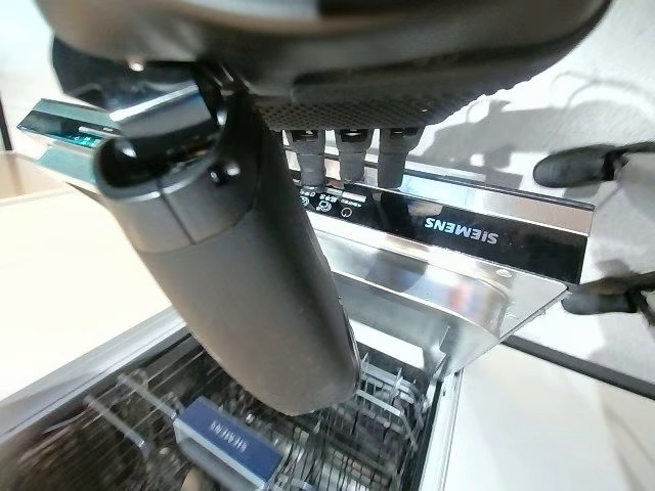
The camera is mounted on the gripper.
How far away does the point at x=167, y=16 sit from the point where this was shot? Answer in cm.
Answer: 4.1
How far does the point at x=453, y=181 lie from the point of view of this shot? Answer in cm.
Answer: 17.5
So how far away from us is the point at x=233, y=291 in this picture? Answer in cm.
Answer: 6.1
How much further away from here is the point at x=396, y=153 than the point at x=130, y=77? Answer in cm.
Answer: 9.4
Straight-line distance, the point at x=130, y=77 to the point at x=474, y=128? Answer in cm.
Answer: 73.0
